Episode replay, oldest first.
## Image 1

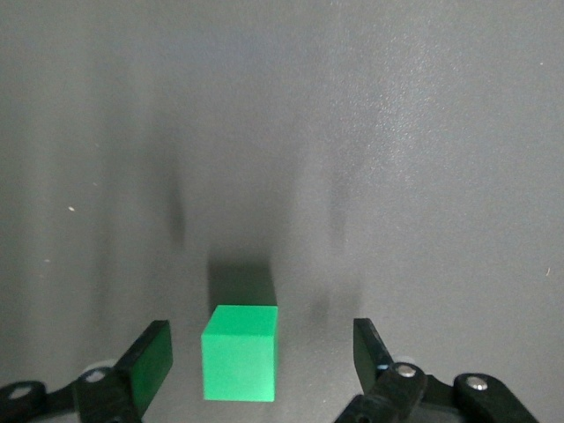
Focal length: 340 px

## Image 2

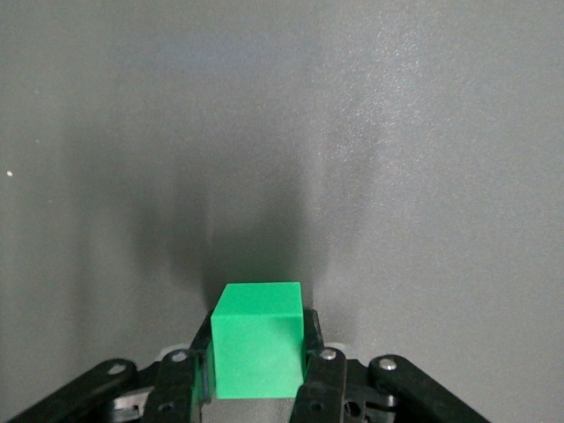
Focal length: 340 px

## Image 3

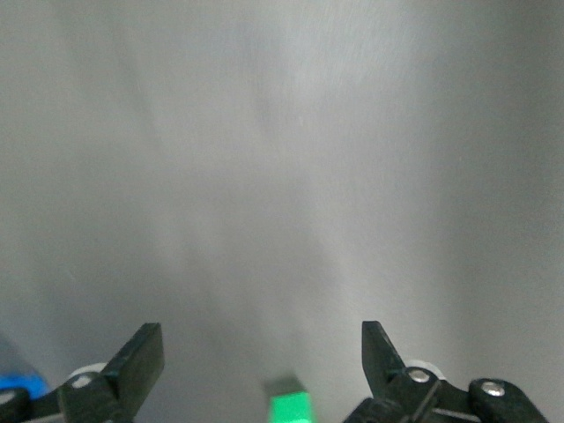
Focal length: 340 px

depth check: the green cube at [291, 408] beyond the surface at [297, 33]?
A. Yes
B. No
A.

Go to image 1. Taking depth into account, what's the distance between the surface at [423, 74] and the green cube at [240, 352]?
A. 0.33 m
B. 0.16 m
B.

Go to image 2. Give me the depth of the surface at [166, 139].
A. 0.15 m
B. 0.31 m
A.

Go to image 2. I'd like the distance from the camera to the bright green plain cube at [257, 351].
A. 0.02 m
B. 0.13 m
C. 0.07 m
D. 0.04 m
B.

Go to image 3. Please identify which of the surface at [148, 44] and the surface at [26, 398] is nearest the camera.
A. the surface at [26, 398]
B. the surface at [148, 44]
A.

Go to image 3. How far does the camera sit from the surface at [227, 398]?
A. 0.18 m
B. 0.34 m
B.

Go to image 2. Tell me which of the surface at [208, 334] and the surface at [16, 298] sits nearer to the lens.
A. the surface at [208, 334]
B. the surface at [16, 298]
A.

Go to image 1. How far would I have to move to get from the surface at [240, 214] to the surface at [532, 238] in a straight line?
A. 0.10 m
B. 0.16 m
B.

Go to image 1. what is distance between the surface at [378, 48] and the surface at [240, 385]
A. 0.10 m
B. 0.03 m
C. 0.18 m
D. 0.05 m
C.

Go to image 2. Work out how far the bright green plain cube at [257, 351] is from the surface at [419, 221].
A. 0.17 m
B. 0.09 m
B.

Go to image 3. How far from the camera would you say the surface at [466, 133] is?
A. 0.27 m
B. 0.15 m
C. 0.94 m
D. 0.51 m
A.

